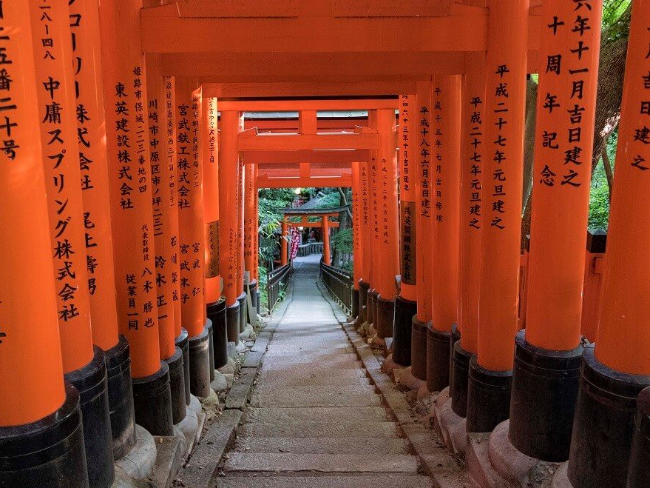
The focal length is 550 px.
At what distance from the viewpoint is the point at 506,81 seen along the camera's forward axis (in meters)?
3.88

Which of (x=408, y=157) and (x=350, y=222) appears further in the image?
(x=350, y=222)

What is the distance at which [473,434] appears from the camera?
417cm

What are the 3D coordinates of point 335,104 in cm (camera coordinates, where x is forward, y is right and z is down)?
(924, 18, -235)

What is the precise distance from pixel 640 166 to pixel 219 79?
4305 millimetres

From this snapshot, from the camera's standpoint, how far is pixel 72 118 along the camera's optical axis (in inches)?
114

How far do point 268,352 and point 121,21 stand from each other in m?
6.08

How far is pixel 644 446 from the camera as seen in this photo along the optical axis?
2264 mm

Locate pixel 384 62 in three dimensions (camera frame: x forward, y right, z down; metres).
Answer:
(4.44, 0.49, -1.47)

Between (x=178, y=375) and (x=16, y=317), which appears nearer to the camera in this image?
(x=16, y=317)

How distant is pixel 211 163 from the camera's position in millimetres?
7501

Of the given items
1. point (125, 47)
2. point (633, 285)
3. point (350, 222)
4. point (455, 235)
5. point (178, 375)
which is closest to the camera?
point (633, 285)

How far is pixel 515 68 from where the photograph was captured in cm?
387

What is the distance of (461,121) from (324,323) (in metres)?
8.62

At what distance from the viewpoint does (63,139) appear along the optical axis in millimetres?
2848

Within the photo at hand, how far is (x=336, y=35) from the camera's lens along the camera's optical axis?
3994mm

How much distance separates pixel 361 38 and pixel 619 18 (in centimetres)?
265

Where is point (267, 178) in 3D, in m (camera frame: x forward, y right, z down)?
(14.58, -1.51, -1.74)

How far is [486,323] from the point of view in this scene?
4109mm

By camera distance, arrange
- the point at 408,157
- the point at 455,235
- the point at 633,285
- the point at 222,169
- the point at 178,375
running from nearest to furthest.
the point at 633,285, the point at 178,375, the point at 455,235, the point at 408,157, the point at 222,169

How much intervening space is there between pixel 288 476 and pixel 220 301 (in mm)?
3839

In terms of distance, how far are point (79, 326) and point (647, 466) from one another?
9.05ft

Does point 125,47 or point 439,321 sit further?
point 439,321
